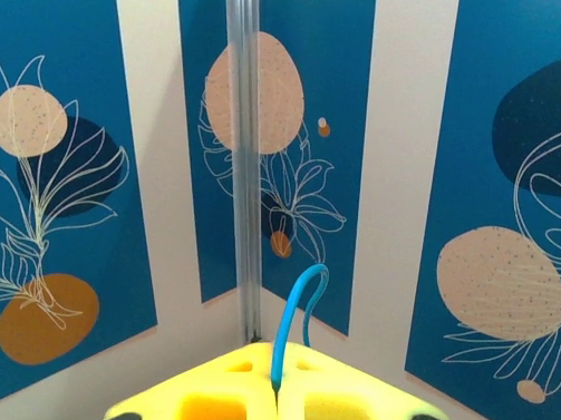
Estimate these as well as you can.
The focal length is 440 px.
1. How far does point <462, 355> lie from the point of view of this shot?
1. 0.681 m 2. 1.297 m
1
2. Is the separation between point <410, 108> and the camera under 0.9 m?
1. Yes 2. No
1
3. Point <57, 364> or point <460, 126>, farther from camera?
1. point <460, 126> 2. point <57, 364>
2
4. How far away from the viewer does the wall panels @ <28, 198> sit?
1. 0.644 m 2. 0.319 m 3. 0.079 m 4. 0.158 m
1
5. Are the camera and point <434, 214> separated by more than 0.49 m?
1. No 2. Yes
2
